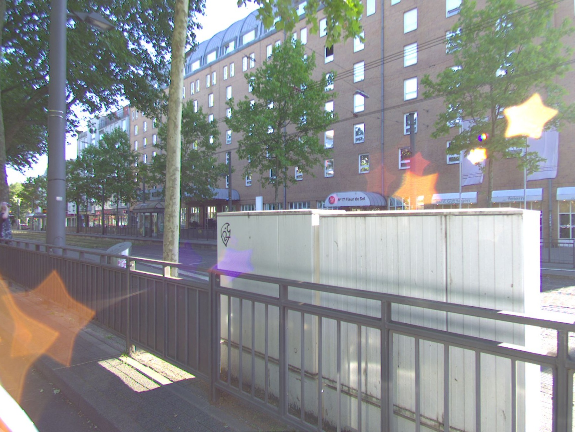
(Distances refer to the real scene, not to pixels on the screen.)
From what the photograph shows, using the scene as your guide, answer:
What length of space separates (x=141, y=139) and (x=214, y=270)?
56.9 metres

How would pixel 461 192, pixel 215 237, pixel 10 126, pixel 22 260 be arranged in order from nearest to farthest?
1. pixel 215 237
2. pixel 22 260
3. pixel 10 126
4. pixel 461 192

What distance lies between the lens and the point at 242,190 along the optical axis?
43.6 metres

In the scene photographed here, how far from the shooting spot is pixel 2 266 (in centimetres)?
777

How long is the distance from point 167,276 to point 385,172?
24.9 m

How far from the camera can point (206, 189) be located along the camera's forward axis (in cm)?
2894

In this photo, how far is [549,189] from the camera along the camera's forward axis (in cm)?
2327

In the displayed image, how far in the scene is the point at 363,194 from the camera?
29.2 m

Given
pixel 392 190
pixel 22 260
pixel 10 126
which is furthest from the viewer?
pixel 392 190

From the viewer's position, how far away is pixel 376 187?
31.5 meters

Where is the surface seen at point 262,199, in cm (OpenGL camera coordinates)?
(-292, 182, -4118)

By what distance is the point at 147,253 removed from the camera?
64.4ft

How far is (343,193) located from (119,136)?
1024 inches

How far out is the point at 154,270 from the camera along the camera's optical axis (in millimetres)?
10356

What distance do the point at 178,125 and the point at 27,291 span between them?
539cm

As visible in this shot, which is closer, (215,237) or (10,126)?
(215,237)

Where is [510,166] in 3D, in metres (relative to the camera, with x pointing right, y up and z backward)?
(15.22, 3.29, -24.77)

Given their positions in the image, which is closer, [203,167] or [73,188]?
[203,167]

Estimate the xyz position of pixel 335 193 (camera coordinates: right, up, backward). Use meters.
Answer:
(4.07, 1.84, -30.95)

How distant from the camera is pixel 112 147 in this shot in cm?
3834

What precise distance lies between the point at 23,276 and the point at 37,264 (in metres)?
1.09

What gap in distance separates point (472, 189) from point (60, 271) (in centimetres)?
2715

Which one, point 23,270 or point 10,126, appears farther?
point 10,126
